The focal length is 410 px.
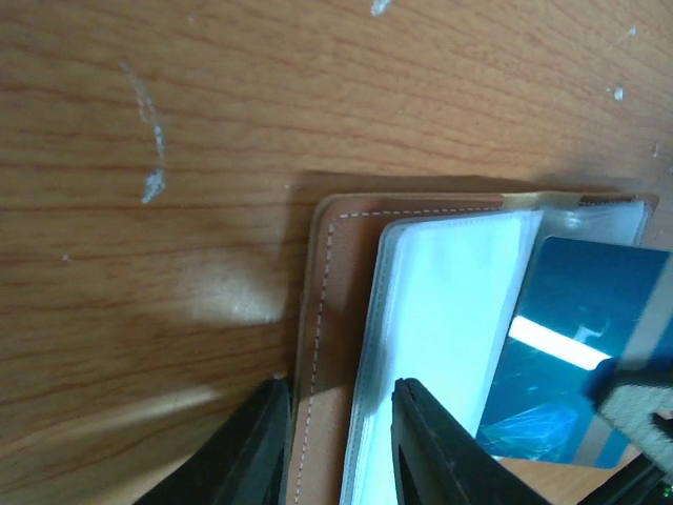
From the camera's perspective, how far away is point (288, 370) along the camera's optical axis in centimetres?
9.6

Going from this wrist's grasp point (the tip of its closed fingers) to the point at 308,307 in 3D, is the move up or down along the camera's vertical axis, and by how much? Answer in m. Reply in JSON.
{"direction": "up", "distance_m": 0.023}

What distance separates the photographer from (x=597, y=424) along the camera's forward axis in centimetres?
13.4

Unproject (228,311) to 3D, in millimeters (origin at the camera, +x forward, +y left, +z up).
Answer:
(81, 21, -12)

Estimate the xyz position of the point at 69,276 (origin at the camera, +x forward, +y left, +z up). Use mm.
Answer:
(64, 41, -3)

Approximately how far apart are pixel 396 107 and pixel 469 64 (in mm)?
23

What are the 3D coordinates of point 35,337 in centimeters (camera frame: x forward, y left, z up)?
(6.4, 4.7, -1.3)

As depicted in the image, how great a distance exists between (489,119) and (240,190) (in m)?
0.068

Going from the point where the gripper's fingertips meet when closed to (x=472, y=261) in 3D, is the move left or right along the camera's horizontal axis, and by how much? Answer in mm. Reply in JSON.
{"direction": "right", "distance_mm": 34}

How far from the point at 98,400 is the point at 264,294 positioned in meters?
0.035

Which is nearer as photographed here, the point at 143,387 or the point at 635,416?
the point at 143,387

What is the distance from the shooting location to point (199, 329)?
79mm

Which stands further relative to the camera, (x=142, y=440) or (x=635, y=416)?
(x=635, y=416)

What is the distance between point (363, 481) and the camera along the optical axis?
0.109 meters

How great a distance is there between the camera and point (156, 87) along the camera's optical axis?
0.061m

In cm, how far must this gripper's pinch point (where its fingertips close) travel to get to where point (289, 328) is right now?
2.2

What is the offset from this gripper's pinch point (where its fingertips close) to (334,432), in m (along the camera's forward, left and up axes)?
(0.009, 0.001, -0.011)

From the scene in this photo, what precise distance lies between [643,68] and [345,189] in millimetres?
124

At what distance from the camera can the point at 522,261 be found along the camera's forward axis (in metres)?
0.118

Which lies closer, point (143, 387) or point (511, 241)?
point (143, 387)

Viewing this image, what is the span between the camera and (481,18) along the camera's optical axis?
3.60 inches

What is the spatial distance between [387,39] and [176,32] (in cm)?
4.0

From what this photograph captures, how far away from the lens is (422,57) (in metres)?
0.086

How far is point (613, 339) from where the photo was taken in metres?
0.122

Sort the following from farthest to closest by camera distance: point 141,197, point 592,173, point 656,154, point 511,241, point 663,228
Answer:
point 663,228 → point 656,154 → point 592,173 → point 511,241 → point 141,197

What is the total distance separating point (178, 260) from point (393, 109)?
2.09 inches

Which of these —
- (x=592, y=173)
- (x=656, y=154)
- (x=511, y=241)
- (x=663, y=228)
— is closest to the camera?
(x=511, y=241)
